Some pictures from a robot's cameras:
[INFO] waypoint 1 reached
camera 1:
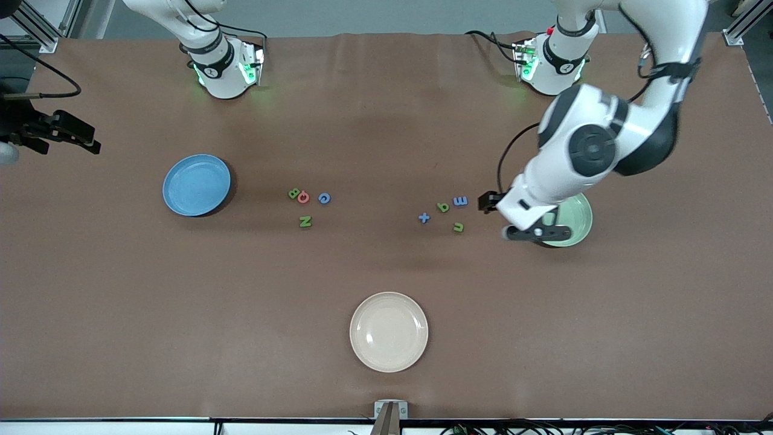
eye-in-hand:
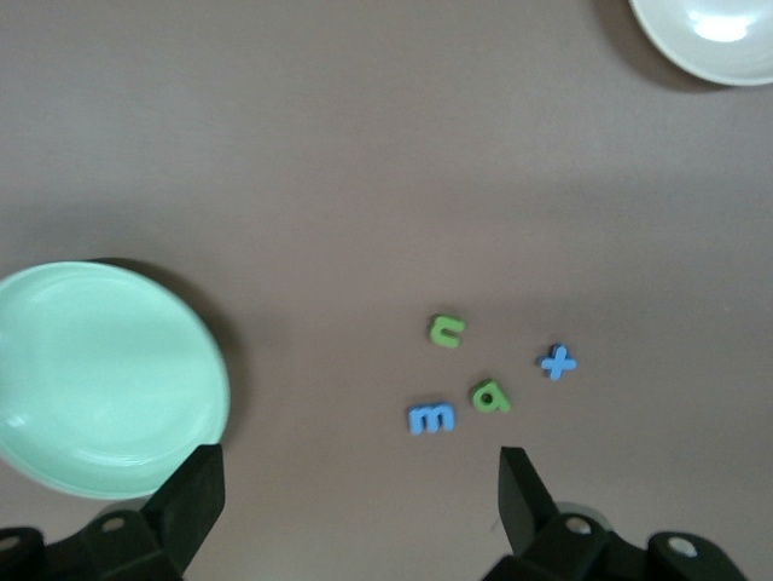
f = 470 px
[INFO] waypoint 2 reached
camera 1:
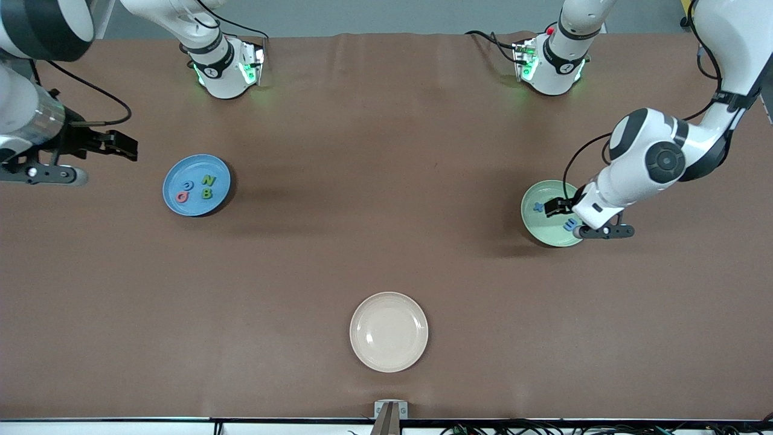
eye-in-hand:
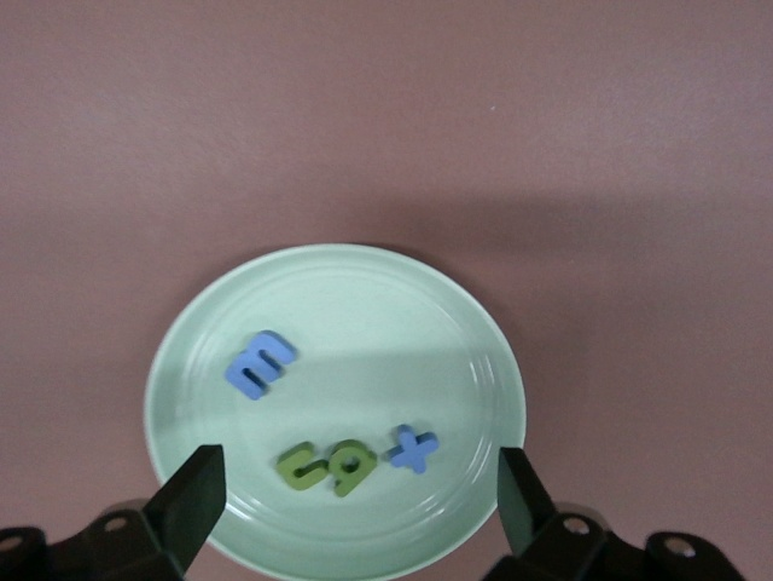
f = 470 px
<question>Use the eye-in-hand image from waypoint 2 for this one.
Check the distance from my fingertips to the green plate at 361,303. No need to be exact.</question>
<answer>around 11 cm</answer>
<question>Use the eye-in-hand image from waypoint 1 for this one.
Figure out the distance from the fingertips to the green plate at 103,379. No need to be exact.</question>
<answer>around 31 cm</answer>
